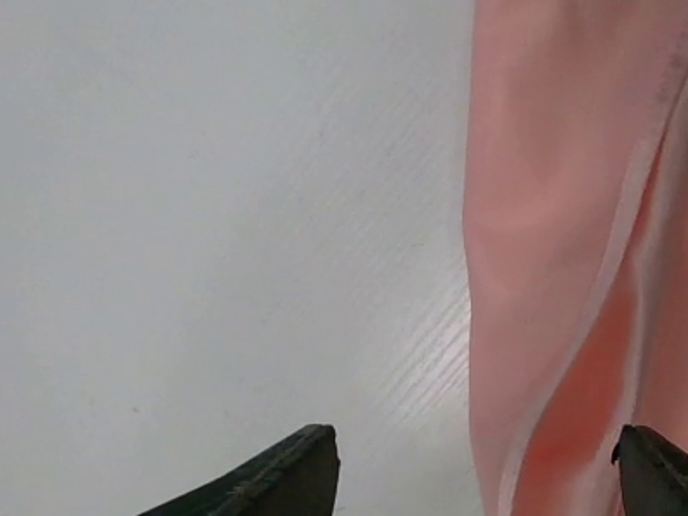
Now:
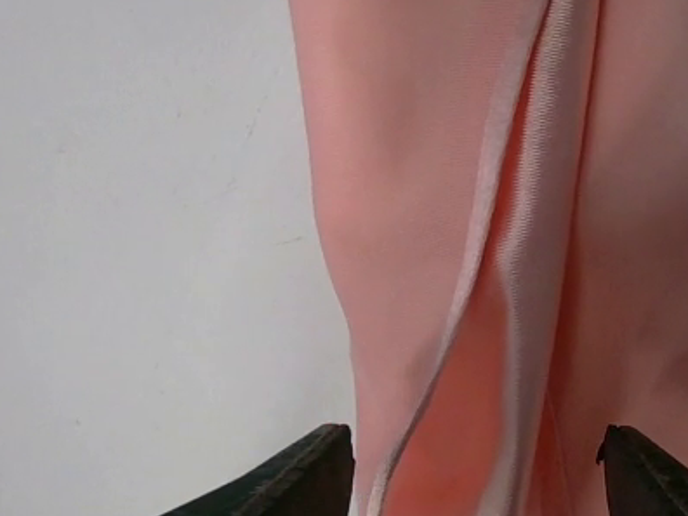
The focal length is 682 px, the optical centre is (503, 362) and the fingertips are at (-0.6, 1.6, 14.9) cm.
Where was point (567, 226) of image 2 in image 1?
[678, 243]
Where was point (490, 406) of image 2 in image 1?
[608, 376]
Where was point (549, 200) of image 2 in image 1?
[665, 222]
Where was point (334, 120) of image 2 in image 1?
[490, 149]
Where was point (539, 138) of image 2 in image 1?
[668, 179]
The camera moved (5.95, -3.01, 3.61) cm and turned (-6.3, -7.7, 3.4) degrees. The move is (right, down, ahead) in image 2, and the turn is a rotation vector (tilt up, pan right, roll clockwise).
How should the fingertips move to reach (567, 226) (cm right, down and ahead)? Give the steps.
Match in image 1: (678, 243)
Lens distortion: small
With the camera's turn undone = (678, 243) rotated by (6.3, 7.7, -3.4) degrees = (776, 143)
Shift in x = 776 - 567 = 209 px
Pixels from centre = 776 - 503 = 273 px
Depth = (focal length * move right - pixels from centre * move ahead) / shift = (682 * 5.95 - 273 * 3.61) / 209 = (4057.9 - 985.53) / 209 = 3072.37 / 209 = 14.7 cm
Right of the camera = (x - centre x) * depth / focal length = (567 - 503) * 14.7 / 682 = 1.4 cm
Down from the camera = (y - centre y) * depth / focal length = (226 - 362) * 14.7 / 682 = -2.9 cm
From the fingertips = (right, down, depth) - fingertips = (1.4, -2.9, 14.7) - (-0.6, 1.6, 14.9) = (2.0, -4.5, -0.2) cm
Between the fingers? no
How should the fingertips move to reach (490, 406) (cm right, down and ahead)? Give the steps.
Match in image 1: (608, 376)
Lens distortion: small
With the camera's turn undone = (608, 376) rotated by (6.3, 7.7, -3.4) degrees = (704, 291)
Shift in x = 704 - 490 = 214 px
Pixels from centre = 704 - 503 = 201 px
Depth = (focal length * move right - pixels from centre * move ahead) / shift = (682 * 5.95 - 201 * 3.61) / 214 = (4057.9 - 725.61) / 214 = 3332.29 / 214 = 15.6 cm
Right of the camera = (x - centre x) * depth / focal length = (490 - 503) * 15.6 / 682 = -0.3 cm
Down from the camera = (y - centre y) * depth / focal length = (406 - 362) * 15.6 / 682 = 1.0 cm
From the fingertips = (right, down, depth) - fingertips = (-0.3, 1.0, 15.6) - (-0.6, 1.6, 14.9) = (0.3, -0.6, 0.7) cm
Between the fingers? maybe
